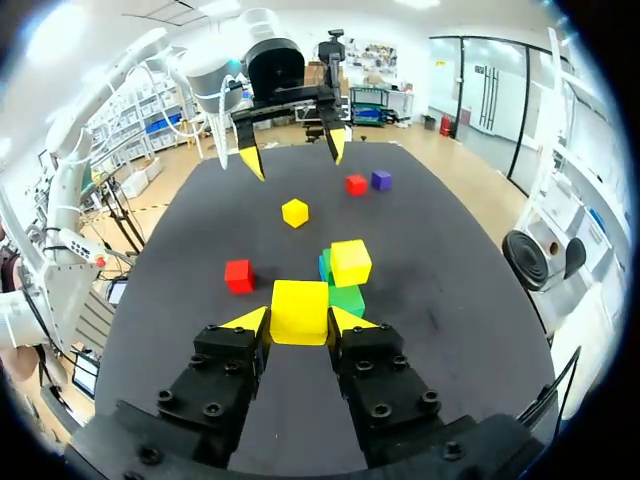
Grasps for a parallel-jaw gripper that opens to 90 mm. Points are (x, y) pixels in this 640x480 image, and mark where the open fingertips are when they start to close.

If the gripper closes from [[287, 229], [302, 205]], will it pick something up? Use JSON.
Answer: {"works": true}

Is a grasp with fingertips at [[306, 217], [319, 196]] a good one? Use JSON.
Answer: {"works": false, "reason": "finger_hits_object"}

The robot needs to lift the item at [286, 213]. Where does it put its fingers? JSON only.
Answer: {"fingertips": [[273, 219], [318, 216]]}

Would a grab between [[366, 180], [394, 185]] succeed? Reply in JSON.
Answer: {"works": true}

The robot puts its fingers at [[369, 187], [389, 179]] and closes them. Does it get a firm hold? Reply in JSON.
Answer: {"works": true}

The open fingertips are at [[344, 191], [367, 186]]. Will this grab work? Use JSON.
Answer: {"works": true}

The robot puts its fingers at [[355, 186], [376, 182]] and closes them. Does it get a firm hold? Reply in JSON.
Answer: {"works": false, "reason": "finger_hits_object"}

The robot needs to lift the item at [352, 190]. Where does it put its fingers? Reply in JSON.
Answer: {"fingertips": [[340, 186], [370, 190]]}

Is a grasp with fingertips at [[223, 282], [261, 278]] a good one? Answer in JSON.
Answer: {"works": true}

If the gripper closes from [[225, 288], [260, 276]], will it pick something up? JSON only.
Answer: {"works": true}

